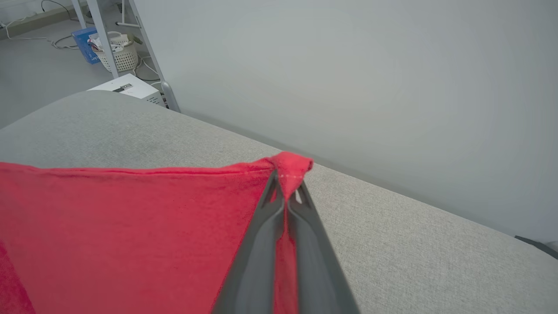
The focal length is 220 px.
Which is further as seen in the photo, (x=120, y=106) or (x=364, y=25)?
(x=120, y=106)

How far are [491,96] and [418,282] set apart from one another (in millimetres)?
301

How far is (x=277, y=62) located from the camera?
0.477 m

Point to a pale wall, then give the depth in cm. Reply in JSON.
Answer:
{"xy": [349, 65], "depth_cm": 40.0}

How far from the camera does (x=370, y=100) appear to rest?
42.3 cm

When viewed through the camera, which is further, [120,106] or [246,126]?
[246,126]

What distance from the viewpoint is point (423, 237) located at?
0.283m

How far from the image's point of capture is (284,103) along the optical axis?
0.545 meters

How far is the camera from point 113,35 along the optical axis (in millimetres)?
1399

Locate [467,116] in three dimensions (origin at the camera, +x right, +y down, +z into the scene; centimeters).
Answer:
(32.2, -6.6, 35.3)

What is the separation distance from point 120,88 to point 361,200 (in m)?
1.039

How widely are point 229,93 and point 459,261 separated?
612 millimetres

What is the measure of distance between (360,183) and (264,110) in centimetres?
34.7

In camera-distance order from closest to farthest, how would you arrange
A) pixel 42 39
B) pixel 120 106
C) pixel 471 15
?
pixel 471 15
pixel 120 106
pixel 42 39

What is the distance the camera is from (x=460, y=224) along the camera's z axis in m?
0.309

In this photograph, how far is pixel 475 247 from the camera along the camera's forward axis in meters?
0.278

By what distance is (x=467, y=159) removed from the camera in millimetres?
399

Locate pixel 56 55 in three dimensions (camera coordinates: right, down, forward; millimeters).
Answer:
(-1811, -819, 1660)
